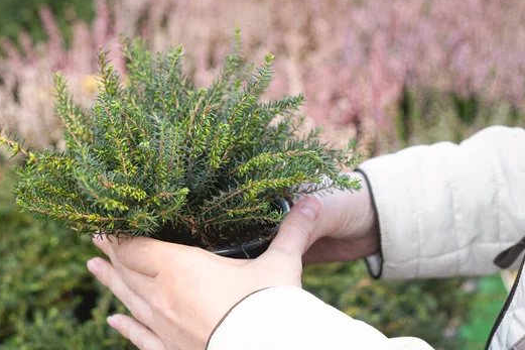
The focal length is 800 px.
[request] Say whether the dark sleeve cuff at (377, 257) sits closer to the lens than the black plastic pot at (252, 244) does. Reply YES or NO.
[reply] NO
[request] Say whether point (392, 219) sits closer to the lens than the garden plant at (176, 153) does. Reply YES or NO.
[reply] NO
[request] Say whether point (318, 253) sits closer to the lens than point (160, 182) does. Reply YES or NO.
[reply] NO
[request] From the camera's point of view, is point (160, 293) more than 30 centimeters away? Reply YES or NO.
[reply] YES
[request] What's the straight distance from the garden plant at (176, 153) over to the black plastic pot at (252, 244), in cm? Roughly is fine.
[reply] 9 centimeters
[request] How long would a straight line from point (318, 253) to the dark sleeve cuff at (377, 257) be, in cm? Roughly is fine.
[reply] 5 centimeters
